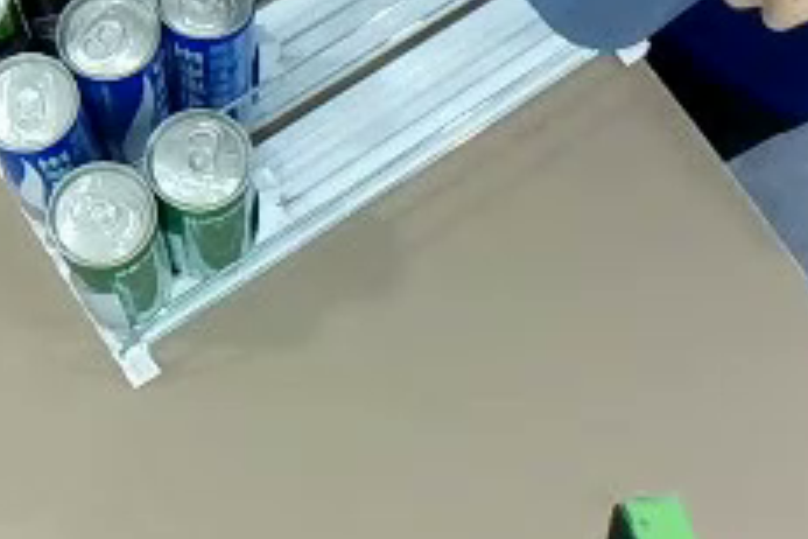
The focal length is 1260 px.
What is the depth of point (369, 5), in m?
0.775
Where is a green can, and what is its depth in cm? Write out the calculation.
Location: (201, 155)
Edge pixels: (159, 204), (250, 179)
Size in the image = sqrt((250 - 159)^2 + (204 - 179)^2) = 94 px
Real size ≈ 4.5 cm
Depth = focal length * real size / size in the image = 1260 * 4.5 / 94 = 60.3 cm
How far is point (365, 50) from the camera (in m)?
0.765
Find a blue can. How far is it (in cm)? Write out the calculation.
Location: (211, 1)
Edge pixels: (166, 31), (253, 31)
Size in the image = 253 - 166 = 87 px
Real size ≈ 4.4 cm
Depth = focal length * real size / size in the image = 1260 * 4.4 / 87 = 63.7 cm
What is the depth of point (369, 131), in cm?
74.6
